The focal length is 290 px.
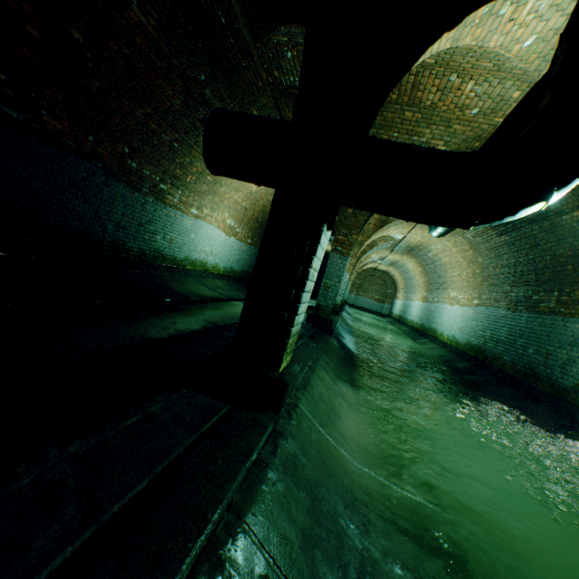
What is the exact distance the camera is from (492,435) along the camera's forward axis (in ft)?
14.7

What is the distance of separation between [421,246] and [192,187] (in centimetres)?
1125

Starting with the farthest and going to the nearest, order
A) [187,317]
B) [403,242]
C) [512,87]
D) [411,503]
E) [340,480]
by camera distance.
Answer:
1. [403,242]
2. [187,317]
3. [512,87]
4. [411,503]
5. [340,480]

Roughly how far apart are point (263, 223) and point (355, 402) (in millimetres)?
11904

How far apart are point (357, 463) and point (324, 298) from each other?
497cm

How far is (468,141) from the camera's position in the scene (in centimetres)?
530

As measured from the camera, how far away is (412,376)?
6926 mm

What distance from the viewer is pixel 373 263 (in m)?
25.5

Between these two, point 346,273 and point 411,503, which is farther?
point 346,273

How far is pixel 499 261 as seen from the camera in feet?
28.8

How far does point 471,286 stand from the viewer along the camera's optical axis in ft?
35.8

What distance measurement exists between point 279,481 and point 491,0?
13.4ft

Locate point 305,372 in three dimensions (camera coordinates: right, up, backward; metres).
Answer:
(0.17, -0.91, -3.18)

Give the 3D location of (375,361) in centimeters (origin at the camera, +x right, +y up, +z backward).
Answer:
(202, -168, -676)

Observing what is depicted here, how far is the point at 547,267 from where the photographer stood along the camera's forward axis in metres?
6.72

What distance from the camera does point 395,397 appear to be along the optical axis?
4484mm

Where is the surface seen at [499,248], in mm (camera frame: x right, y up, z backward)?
(6227, 1219, -8570)

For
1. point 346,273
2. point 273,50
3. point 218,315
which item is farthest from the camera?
point 346,273

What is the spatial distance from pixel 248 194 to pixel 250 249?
360cm

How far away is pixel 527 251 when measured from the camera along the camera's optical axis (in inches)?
290

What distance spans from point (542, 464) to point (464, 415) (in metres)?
1.50

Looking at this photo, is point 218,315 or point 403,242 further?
point 403,242

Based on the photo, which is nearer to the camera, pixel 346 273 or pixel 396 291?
pixel 346 273
